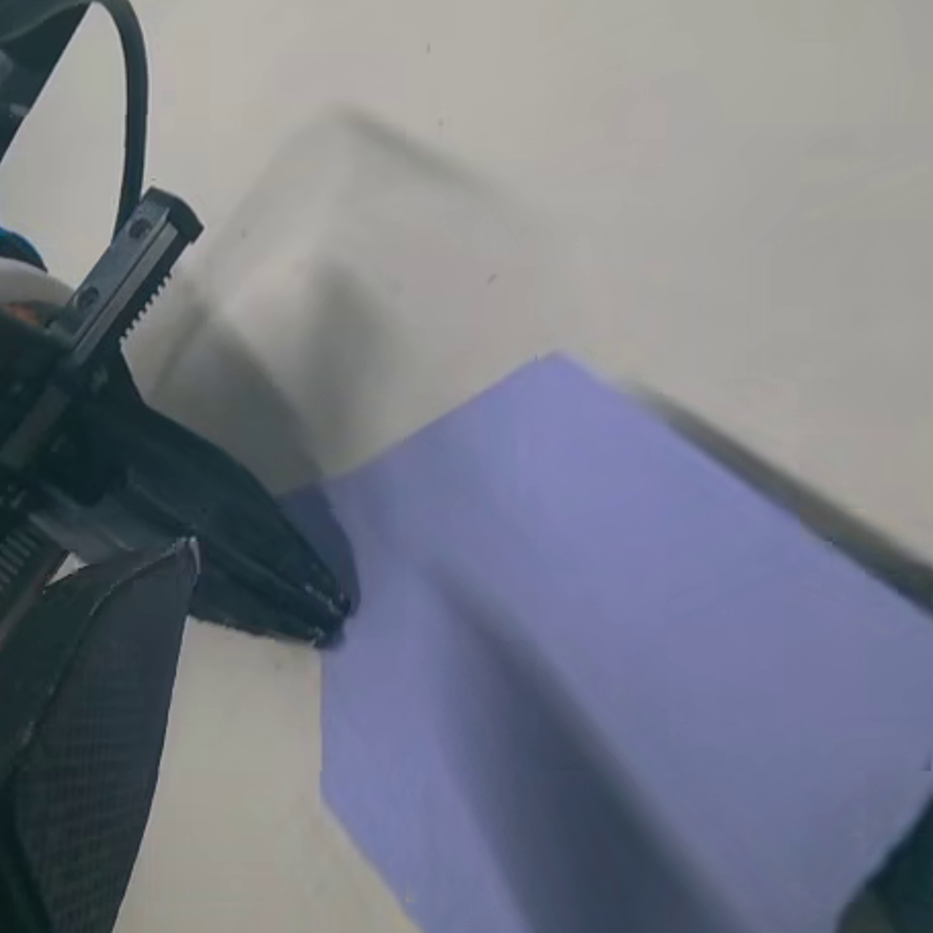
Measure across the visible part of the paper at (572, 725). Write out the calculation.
True size ≈ 7.6 cm
Endpoints: (425, 928), (745, 489)
Apparent size = √((745 - 425)² + (928 - 489)²) = 543 px
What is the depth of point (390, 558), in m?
0.150
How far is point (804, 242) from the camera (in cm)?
11.7
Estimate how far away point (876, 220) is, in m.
0.111
